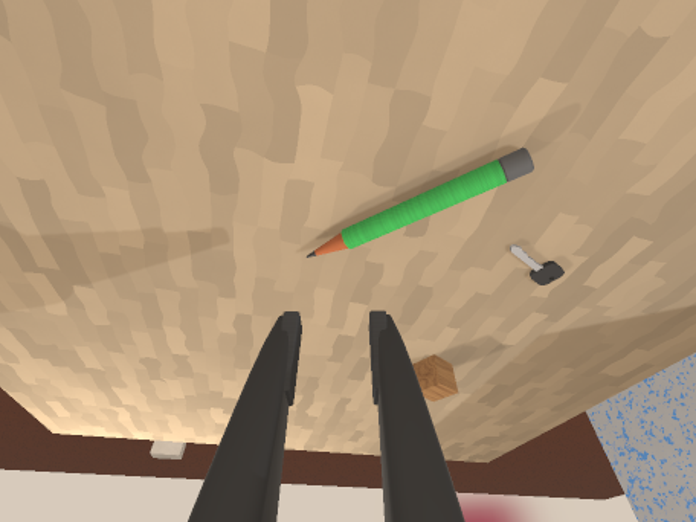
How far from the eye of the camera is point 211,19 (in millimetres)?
137

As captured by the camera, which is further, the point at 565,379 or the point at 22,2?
the point at 565,379

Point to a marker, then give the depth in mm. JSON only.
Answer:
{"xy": [432, 202], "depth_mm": 184}

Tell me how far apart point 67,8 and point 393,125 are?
0.461ft

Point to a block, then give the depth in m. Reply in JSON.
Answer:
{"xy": [435, 377], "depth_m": 0.311}

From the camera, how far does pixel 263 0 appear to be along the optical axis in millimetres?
132

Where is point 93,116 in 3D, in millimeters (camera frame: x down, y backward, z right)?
(-70, -166, -123)

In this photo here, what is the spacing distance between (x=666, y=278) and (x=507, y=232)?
13.9 centimetres

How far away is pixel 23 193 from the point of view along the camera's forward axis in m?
0.20

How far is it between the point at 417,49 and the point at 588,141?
0.10 metres

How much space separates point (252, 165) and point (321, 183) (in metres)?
0.04

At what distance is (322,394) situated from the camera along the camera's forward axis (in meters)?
0.39

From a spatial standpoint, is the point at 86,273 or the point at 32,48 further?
the point at 86,273

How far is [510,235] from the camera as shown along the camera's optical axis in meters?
0.22

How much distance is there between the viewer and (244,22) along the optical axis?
137 mm

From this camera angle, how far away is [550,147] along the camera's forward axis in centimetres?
17.3

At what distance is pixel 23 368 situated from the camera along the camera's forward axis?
1.152 ft

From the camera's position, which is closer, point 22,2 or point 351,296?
point 22,2

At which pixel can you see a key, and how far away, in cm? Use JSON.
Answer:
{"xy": [539, 270], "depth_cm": 23.5}

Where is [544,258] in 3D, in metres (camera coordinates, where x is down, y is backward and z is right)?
(-0.002, -0.231, 0.136)
